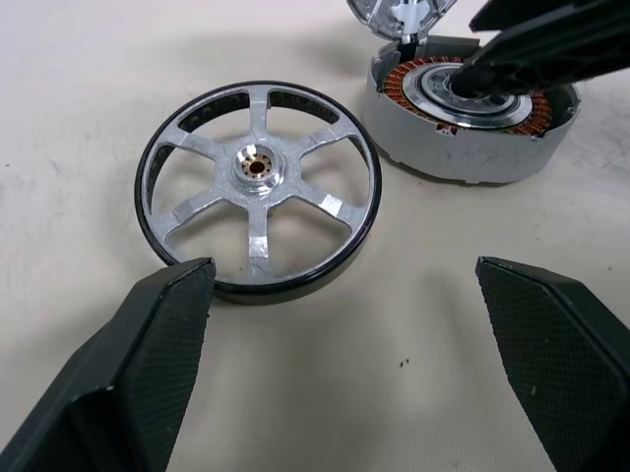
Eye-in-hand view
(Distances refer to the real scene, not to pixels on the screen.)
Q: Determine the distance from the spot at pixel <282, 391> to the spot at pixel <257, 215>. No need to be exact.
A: 5 centimeters
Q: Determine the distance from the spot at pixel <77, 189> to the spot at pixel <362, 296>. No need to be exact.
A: 12 centimeters
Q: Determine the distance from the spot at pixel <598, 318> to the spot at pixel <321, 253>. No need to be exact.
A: 9 centimeters
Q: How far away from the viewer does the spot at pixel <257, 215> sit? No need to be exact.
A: 12 centimeters
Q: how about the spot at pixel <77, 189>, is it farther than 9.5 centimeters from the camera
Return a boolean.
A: True
